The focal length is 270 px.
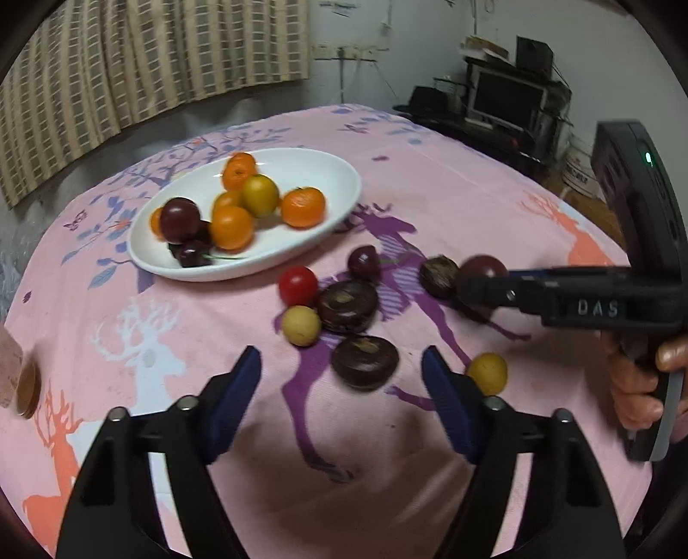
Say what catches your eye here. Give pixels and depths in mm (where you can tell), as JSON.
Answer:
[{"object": "dark plum", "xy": [179, 219], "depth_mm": 171}, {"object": "dark brown water chestnut", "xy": [364, 361]}, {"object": "white oval plate", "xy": [335, 181], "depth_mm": 289}, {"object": "monitor", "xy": [508, 99], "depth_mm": 935}, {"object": "red cherry tomato", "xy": [297, 286], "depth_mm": 172}]

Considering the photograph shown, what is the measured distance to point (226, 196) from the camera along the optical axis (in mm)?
226

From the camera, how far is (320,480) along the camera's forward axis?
10.7cm

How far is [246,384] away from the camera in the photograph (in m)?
0.09

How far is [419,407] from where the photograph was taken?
137 millimetres

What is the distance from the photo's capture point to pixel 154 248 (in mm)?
221

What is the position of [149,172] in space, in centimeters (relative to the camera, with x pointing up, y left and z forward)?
(22.4, 38.7, 39.8)

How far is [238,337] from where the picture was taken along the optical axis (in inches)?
6.68

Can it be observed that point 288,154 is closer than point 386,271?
No

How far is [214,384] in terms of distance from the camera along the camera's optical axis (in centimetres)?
7.9

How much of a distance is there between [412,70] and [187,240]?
1500 millimetres

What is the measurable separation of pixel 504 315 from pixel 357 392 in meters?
0.13

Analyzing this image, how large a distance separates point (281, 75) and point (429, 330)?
3.425 feet

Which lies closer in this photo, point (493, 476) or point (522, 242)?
point (493, 476)

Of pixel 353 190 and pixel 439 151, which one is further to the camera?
pixel 439 151

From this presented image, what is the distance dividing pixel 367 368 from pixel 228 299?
4.71 inches

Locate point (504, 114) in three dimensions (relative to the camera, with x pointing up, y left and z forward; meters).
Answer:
(0.907, -0.882, 1.003)

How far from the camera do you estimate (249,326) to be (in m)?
0.18
